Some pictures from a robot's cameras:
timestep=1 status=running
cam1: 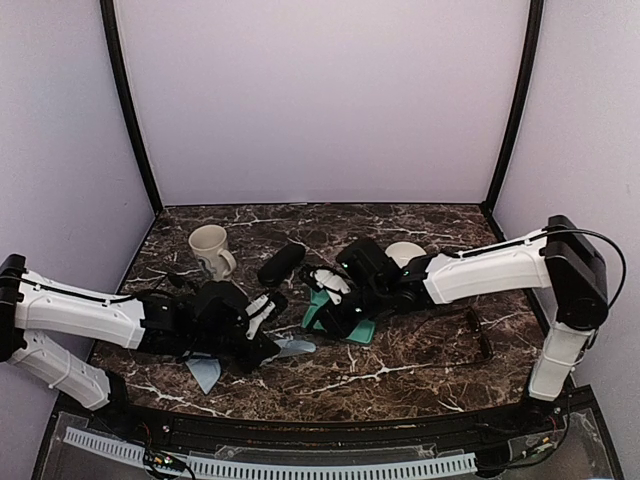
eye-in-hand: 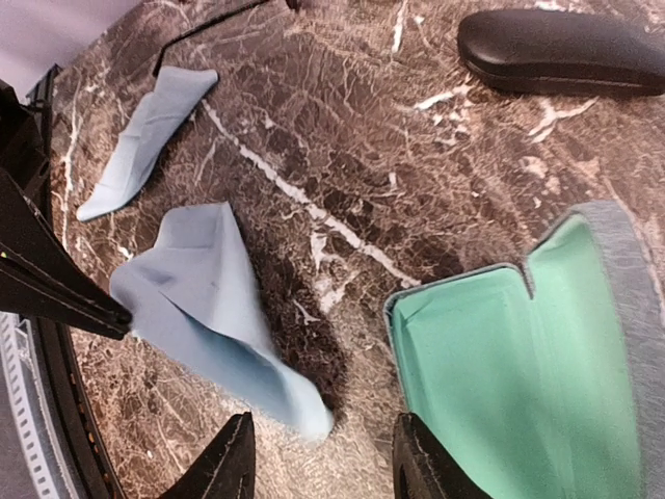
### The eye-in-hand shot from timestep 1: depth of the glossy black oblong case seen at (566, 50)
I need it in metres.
roughly 0.148 m

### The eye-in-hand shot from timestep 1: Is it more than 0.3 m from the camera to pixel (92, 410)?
no

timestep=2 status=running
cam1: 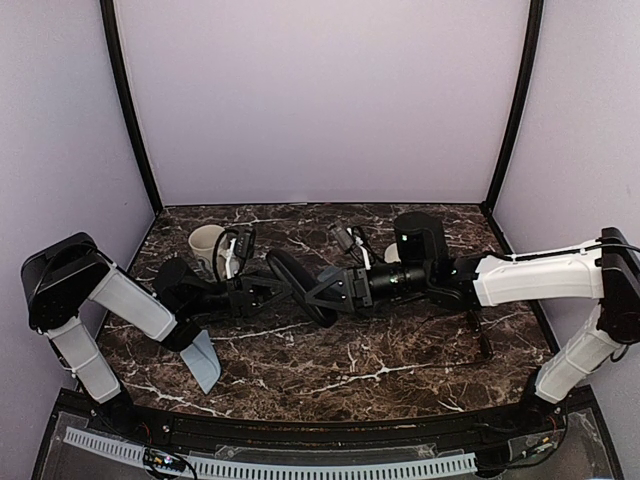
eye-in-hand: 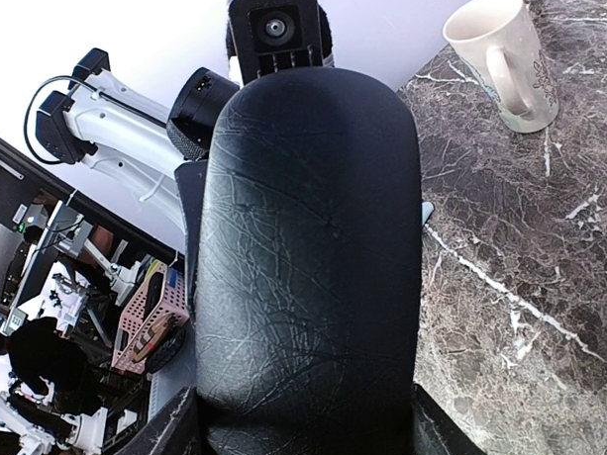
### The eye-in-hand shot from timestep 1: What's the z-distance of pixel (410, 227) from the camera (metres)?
roughly 0.181 m

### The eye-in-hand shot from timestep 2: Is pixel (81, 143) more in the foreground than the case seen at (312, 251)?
no

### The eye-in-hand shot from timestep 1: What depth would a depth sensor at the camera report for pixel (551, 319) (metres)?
roughly 0.129 m

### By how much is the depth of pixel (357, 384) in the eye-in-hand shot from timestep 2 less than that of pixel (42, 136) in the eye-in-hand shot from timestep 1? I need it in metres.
0.254 m

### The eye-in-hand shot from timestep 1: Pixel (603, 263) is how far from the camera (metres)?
roughly 0.075 m

